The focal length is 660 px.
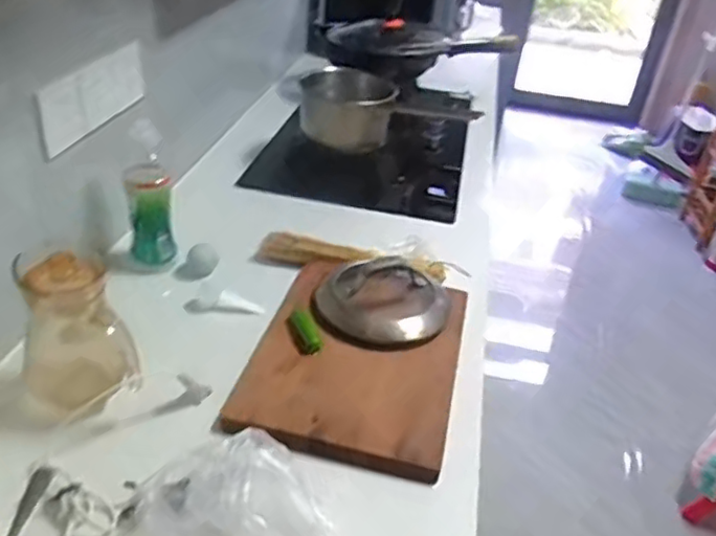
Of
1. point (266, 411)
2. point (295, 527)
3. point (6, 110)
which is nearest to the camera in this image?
point (295, 527)

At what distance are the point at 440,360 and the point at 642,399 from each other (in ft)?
4.666

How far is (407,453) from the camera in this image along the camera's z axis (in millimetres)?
759

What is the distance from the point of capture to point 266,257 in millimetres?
1070

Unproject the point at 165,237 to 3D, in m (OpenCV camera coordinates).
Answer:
(-0.291, -0.047, 1.000)

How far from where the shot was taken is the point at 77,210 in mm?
937

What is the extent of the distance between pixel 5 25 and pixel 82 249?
0.307 m

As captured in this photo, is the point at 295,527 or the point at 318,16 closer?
the point at 295,527

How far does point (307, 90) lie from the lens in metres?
1.287

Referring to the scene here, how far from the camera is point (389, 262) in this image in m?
0.938

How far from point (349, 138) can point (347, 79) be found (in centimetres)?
13.2

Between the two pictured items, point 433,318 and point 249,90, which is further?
point 249,90

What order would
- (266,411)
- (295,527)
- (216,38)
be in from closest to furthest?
(295,527), (266,411), (216,38)

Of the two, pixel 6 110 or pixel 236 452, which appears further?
pixel 6 110

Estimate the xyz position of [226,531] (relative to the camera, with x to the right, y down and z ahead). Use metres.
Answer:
(-0.123, 0.247, 0.618)

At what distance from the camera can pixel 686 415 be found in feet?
6.505

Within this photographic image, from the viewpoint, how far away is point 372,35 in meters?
1.744

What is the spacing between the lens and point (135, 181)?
3.167 ft

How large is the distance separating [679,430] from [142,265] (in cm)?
168.7

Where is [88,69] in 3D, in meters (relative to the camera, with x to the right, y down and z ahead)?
(-0.363, -0.267, 0.888)

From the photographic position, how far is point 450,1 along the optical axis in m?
2.264

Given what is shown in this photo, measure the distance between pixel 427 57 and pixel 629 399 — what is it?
1.232 meters

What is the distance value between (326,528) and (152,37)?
83.4 cm
